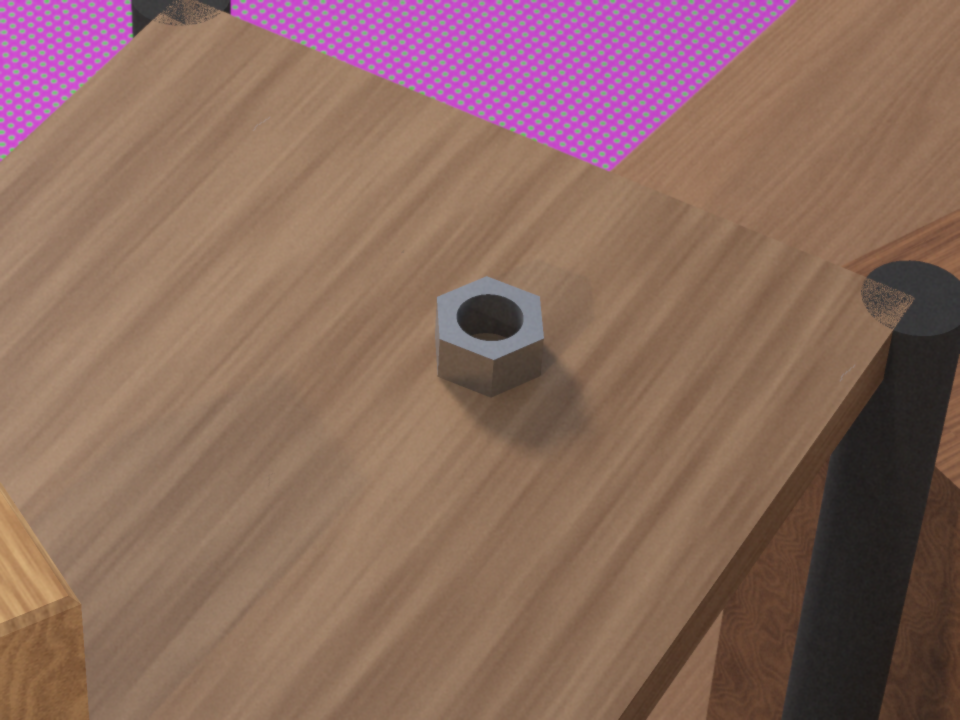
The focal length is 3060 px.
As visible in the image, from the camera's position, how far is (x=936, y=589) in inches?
26.49

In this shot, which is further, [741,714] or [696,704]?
[696,704]

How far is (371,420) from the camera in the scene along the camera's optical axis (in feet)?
1.841

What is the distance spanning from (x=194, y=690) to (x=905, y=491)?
17.0 centimetres

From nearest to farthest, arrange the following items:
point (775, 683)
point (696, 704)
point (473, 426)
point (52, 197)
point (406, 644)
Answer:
point (406, 644) < point (473, 426) < point (52, 197) < point (775, 683) < point (696, 704)

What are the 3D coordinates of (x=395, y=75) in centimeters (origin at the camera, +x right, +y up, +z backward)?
(-7.0, 23.5, -252.5)

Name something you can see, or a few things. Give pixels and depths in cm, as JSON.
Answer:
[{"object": "nut", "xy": [494, 317], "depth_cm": 57.5}]

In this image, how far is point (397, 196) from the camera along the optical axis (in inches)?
23.80

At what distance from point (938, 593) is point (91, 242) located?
20.7cm

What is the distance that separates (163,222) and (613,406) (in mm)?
98

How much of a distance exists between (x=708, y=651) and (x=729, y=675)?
18.3cm

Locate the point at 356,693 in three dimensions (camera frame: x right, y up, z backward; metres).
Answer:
(-0.021, -0.056, -0.516)

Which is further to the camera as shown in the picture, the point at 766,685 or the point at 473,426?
the point at 766,685

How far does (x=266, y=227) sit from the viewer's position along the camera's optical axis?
59.6 cm

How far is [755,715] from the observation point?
76.5 cm

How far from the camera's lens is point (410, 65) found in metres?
2.535

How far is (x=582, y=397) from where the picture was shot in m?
0.568

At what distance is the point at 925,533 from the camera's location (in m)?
0.668
